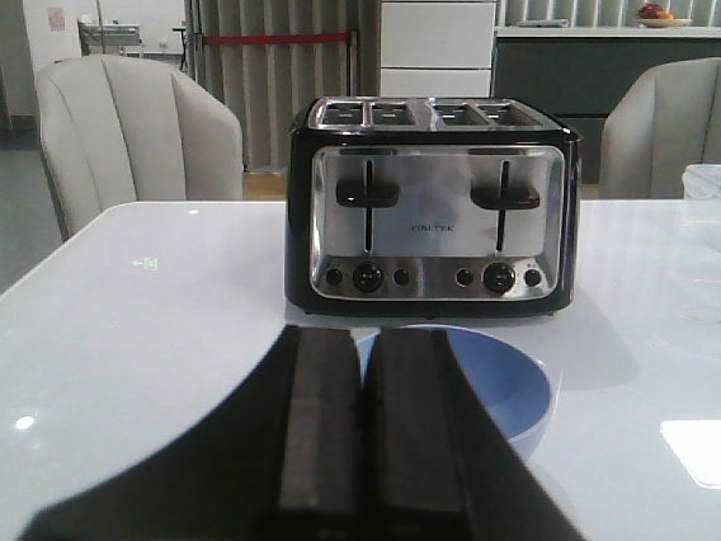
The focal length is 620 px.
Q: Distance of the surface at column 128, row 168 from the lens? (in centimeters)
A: 150.0
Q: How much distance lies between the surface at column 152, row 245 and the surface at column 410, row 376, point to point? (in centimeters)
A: 71.3
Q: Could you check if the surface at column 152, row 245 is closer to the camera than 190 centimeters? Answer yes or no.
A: yes
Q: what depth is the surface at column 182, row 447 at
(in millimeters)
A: 78
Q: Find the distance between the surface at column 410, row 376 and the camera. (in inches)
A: 4.0
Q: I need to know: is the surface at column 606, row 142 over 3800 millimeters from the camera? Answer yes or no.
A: no
